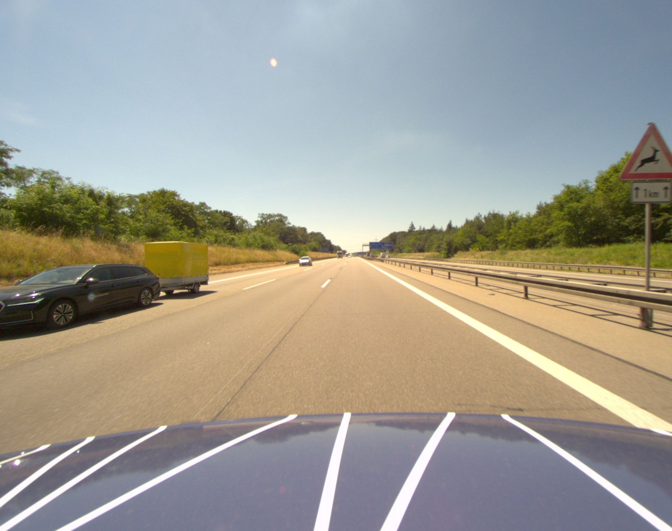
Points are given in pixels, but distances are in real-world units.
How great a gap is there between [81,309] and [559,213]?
197 feet

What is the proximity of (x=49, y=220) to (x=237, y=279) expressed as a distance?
1172 cm

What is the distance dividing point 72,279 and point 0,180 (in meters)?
21.4

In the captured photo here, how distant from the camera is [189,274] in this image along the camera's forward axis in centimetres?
1315

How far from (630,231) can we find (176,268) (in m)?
58.7

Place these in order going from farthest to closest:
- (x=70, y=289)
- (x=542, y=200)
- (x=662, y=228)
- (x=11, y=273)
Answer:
(x=542, y=200)
(x=662, y=228)
(x=11, y=273)
(x=70, y=289)

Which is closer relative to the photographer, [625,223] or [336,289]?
[336,289]

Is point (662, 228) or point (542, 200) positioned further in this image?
point (542, 200)

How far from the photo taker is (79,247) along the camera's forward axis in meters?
18.5

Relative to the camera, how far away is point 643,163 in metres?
41.3

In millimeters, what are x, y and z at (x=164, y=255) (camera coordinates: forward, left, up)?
(12789, 6986, 403)

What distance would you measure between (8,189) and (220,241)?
1060 inches

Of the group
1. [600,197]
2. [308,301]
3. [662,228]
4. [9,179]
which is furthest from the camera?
[600,197]

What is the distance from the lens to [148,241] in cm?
2670

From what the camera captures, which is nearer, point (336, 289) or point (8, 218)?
point (336, 289)

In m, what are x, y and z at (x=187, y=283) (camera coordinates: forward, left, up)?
(13.05, 6.16, -0.74)

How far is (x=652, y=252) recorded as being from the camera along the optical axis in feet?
89.4

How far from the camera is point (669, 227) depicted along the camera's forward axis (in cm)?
3879

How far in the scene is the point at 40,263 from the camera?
51.6 feet

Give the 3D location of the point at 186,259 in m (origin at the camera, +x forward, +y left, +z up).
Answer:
(12.88, 6.13, 0.25)

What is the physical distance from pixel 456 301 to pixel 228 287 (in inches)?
481

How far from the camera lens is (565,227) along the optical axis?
163ft

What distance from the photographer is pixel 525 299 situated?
956 centimetres
